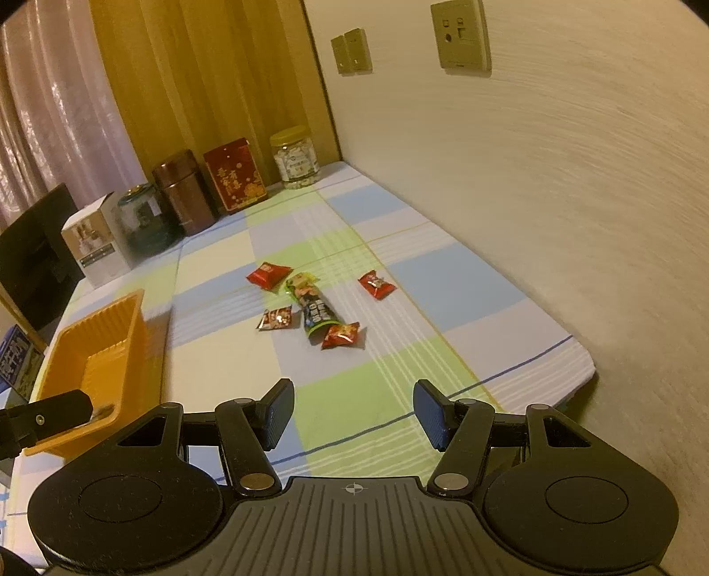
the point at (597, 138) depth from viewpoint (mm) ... 183
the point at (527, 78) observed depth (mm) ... 215
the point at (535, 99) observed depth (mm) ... 222
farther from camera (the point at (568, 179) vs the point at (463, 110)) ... point at (463, 110)
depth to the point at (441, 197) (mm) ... 475
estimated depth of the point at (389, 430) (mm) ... 285
